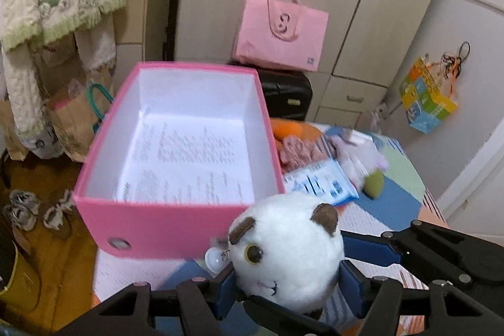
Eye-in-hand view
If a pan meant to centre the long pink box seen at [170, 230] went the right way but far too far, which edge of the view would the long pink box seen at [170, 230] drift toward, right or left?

right

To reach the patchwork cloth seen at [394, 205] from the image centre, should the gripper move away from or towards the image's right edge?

towards

